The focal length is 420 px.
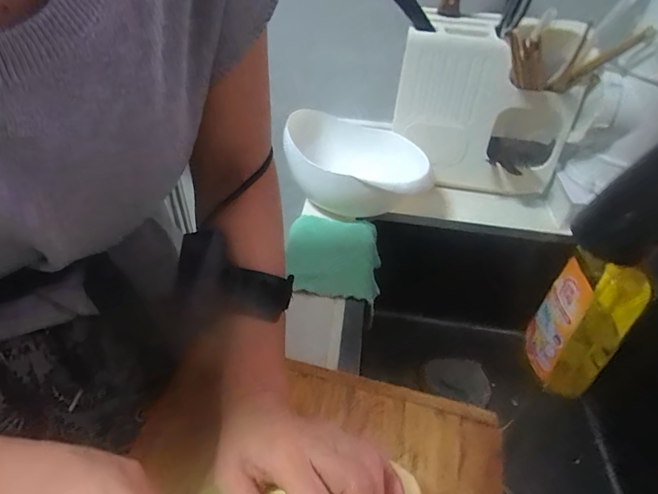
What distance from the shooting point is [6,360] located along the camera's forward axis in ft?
0.970

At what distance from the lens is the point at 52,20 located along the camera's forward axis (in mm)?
167

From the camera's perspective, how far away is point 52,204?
20.3 centimetres

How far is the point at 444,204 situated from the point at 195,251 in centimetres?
44.1

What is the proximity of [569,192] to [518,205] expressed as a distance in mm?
71

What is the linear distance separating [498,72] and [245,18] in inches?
17.12

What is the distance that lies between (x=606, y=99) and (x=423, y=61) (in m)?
0.234

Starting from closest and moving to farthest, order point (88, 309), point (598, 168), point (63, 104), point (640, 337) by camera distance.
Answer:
1. point (63, 104)
2. point (88, 309)
3. point (640, 337)
4. point (598, 168)

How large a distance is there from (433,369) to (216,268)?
1.450ft

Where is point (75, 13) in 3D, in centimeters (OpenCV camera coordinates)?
(-10.6, -9.7, 17.3)

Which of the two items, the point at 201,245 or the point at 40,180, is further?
the point at 201,245

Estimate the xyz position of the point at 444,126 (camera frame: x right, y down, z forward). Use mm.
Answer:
(170, -176, 624)

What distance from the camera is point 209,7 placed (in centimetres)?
23.3

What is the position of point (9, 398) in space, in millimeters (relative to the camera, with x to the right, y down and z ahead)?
(-232, 111, 299)

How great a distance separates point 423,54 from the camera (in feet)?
1.929

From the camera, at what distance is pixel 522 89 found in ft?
1.901

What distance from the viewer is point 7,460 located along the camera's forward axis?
192mm

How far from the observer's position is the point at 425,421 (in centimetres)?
35.4

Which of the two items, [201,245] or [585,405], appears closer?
[201,245]

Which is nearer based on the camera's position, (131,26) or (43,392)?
(131,26)

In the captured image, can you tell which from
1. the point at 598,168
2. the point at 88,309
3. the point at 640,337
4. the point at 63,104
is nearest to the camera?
the point at 63,104

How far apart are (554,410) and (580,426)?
0.035 metres

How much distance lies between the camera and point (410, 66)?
1.963 feet
